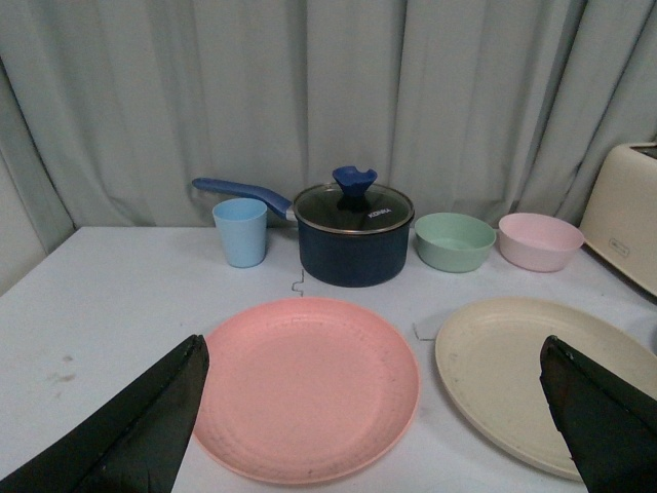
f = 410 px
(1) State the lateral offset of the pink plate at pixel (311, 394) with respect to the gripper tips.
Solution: 0.025 meters to the left
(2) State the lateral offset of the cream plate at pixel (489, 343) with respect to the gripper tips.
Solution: 0.172 meters to the right
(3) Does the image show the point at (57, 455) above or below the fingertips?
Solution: Below
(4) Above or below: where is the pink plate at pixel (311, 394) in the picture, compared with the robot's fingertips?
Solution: Below
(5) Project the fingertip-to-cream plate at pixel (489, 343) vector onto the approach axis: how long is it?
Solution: 0.268 meters
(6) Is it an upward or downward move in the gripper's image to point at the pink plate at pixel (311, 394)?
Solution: Down
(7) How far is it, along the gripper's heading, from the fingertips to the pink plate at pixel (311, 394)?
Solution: 0.203 meters
